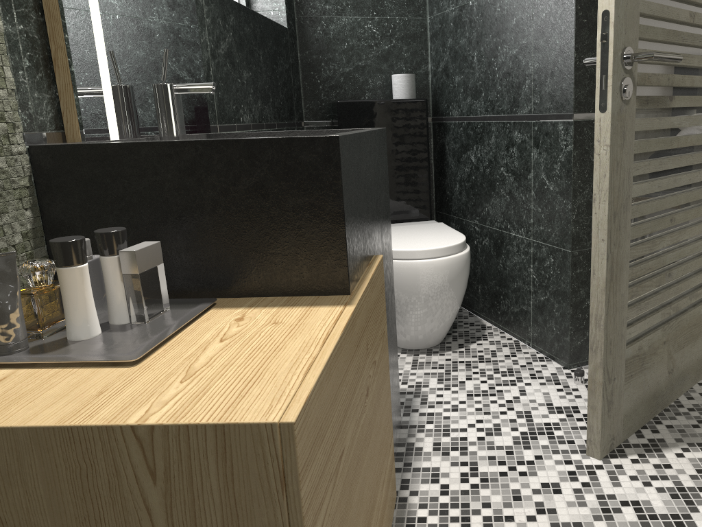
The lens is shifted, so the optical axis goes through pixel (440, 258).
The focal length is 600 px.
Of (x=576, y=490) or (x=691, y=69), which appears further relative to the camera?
(x=691, y=69)

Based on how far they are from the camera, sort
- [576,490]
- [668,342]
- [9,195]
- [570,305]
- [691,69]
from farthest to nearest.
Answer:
1. [570,305]
2. [668,342]
3. [691,69]
4. [576,490]
5. [9,195]

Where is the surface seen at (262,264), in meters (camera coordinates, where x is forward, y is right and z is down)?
(1.22, -0.36, 0.01)

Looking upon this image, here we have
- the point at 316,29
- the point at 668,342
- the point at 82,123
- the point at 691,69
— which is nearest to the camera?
the point at 82,123

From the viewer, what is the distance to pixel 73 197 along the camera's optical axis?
3.94 ft

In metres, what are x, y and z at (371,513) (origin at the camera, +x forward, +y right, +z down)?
(1.29, -0.15, 0.55)

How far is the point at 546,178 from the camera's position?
8.38 ft

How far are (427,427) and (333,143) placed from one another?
4.25 ft

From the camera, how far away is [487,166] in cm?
300

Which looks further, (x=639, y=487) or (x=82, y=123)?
(x=639, y=487)

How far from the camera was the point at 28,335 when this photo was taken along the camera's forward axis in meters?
5.99

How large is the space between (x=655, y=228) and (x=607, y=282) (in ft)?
1.03

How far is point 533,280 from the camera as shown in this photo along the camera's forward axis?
275 cm

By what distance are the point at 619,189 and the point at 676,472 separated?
882 millimetres

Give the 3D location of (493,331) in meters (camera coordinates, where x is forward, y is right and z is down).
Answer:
(3.07, 0.27, 0.37)

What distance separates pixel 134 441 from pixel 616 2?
1.51m

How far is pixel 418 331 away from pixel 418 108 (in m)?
1.25

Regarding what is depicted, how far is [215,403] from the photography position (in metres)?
0.78

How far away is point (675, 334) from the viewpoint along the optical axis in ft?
7.21

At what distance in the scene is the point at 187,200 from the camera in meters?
1.20

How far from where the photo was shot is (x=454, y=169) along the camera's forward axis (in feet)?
10.9

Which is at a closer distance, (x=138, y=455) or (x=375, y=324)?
(x=138, y=455)

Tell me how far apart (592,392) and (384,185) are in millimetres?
916
